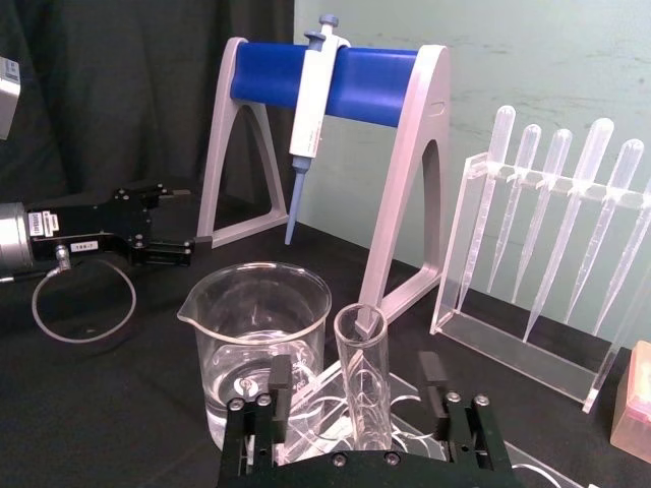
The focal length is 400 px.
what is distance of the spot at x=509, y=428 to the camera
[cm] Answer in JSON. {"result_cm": 32.2}
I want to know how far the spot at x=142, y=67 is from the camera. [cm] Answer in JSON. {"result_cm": 74.8}
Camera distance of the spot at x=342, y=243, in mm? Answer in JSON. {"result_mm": 624}
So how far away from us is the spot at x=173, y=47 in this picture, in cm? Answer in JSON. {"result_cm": 76.7}
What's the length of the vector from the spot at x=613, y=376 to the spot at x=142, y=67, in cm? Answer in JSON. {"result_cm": 85.5}
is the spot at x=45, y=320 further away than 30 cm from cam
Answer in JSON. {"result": true}
